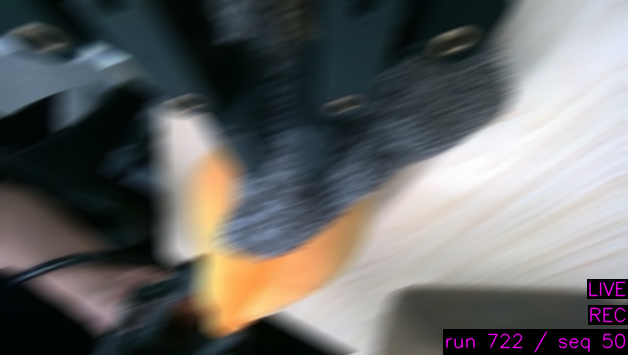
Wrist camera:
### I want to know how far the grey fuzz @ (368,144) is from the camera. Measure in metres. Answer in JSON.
{"value_m": 0.113}

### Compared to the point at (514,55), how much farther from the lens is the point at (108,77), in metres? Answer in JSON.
{"value_m": 1.085}

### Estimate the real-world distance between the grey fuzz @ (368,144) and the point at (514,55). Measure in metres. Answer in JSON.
{"value_m": 0.116}

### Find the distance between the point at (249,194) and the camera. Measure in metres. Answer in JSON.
{"value_m": 0.120}

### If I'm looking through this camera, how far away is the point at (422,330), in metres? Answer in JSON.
{"value_m": 0.292}

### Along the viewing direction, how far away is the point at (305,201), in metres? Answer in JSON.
{"value_m": 0.114}

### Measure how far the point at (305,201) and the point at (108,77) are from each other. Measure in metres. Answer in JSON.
{"value_m": 1.450}

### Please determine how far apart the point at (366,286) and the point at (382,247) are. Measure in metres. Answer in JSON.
{"value_m": 0.080}

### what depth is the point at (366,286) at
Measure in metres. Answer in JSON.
{"value_m": 0.368}

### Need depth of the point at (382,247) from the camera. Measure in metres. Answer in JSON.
{"value_m": 0.311}

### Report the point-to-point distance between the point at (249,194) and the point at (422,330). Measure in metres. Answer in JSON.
{"value_m": 0.251}

